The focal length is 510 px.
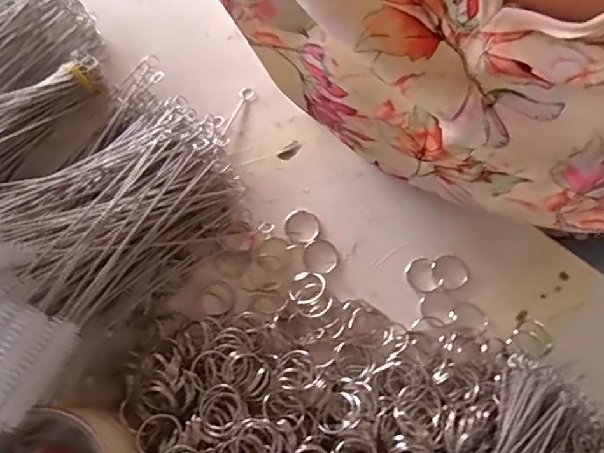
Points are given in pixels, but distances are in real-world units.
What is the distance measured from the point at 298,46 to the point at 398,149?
7.4 cm

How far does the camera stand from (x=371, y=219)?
0.36m

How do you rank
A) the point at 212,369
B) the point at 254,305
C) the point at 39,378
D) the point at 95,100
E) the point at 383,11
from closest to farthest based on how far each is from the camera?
the point at 383,11 → the point at 39,378 → the point at 212,369 → the point at 254,305 → the point at 95,100

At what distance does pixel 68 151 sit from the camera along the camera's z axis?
37.1 centimetres

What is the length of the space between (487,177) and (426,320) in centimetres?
12.0

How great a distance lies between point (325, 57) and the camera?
241mm

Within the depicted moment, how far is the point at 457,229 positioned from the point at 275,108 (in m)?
0.16

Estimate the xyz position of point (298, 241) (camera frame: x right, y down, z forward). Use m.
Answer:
(-0.002, 0.010, 0.355)

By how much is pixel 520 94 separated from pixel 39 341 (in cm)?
24.2

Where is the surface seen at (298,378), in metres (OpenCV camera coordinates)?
(-0.002, 0.090, 0.301)

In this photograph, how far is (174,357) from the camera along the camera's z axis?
0.997 feet

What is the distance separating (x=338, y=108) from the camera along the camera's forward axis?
0.26 m

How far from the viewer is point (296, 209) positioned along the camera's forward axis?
36.3 cm

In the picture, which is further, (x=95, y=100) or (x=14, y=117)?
(x=95, y=100)

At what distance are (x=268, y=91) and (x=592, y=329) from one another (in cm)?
28.2

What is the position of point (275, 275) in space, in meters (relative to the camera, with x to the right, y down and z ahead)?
(-0.018, 0.033, 0.345)

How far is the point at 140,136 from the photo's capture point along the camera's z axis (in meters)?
0.34

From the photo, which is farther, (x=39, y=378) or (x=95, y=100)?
(x=95, y=100)

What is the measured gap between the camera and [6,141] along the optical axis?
1.109 feet

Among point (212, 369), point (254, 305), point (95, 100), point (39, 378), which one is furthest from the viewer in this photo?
point (95, 100)

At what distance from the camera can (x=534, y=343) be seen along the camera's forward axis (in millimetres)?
329

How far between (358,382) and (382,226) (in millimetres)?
110

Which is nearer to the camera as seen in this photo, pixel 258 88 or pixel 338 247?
pixel 338 247
